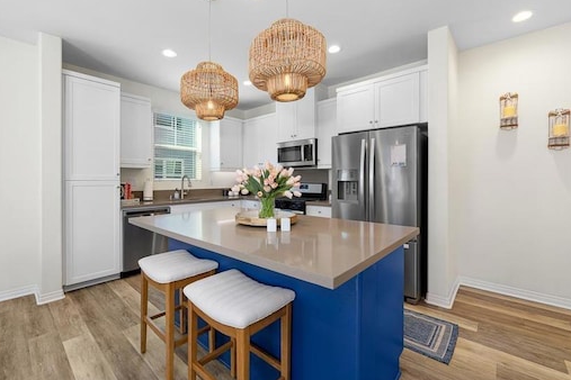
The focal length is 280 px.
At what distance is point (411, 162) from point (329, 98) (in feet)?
6.24

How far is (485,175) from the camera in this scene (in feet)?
10.5

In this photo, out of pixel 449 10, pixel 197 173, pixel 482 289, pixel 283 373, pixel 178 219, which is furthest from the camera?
pixel 197 173

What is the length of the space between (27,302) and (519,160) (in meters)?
5.09

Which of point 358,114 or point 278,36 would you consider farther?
point 358,114

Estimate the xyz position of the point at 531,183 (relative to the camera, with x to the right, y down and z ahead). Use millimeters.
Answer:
(2394, -75, 2993)

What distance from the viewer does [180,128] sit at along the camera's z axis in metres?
4.39

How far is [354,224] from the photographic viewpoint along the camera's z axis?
2.04 m

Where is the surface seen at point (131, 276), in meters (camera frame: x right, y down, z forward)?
(-1.93, 1.06, 3.28)

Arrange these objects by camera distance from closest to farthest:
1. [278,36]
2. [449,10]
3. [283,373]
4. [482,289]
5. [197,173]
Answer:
[283,373] < [278,36] < [449,10] < [482,289] < [197,173]

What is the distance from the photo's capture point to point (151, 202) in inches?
139

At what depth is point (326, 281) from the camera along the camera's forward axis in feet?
3.04

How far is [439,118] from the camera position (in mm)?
2755

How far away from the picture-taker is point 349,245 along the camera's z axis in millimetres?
1372

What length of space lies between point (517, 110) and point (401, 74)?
1.17m

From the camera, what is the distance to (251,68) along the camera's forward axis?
179 cm

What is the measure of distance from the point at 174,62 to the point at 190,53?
355 millimetres

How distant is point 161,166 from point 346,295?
3785mm

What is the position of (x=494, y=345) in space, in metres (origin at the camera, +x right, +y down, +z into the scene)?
(1.49, 1.12, 2.22)

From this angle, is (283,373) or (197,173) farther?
(197,173)

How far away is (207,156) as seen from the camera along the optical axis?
4795 mm

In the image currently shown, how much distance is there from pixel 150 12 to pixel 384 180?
8.82 ft
